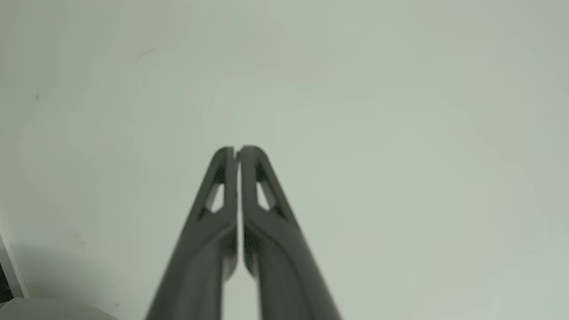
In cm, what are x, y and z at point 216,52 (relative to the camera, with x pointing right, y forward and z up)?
(-9.7, 55.7, 15.3)

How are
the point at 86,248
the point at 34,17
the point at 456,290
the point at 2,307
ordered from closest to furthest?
the point at 34,17 → the point at 2,307 → the point at 86,248 → the point at 456,290

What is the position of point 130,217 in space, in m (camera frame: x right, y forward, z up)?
(-0.280, 0.708, -0.105)

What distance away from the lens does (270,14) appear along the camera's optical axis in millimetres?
536

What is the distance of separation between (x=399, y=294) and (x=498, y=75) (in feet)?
1.58

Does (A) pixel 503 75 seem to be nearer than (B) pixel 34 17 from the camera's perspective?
No

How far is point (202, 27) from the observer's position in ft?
1.75

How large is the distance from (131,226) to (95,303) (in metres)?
0.24

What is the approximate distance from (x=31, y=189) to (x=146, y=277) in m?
0.29

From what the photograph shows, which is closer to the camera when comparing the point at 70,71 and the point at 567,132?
the point at 70,71

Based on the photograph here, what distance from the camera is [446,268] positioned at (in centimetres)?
84.2

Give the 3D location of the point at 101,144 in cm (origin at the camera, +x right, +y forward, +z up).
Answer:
(-29.8, 61.8, 2.5)

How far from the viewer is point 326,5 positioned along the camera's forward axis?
0.54 m

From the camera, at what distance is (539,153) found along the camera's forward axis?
2.299 ft

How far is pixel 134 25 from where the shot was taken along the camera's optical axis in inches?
20.49

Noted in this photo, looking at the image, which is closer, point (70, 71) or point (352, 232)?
point (70, 71)

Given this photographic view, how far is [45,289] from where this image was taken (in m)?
0.79

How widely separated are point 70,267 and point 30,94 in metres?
0.38

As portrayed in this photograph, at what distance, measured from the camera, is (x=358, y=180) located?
2.327ft

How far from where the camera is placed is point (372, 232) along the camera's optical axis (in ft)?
2.55

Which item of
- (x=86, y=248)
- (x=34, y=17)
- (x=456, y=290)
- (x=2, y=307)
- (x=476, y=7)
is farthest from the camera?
(x=456, y=290)

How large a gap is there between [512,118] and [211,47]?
47.6 cm

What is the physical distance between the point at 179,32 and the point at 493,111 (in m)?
0.49
